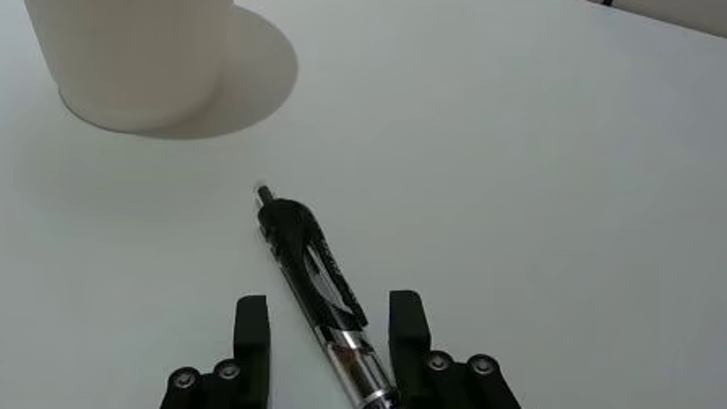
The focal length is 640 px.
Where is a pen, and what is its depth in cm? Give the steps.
Position in the image: (291, 229)
Edges: (311, 328), (358, 305)
Size in the image = √((358 − 311)² + (328 − 305)²) = 52 px
Real size ≈ 1.5 cm
Distance from the camera = focal length × real size / size in the image = 640 × 1.5 / 52 = 18.5 cm
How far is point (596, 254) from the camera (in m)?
0.214
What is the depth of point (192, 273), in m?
0.200
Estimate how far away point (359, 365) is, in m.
0.173
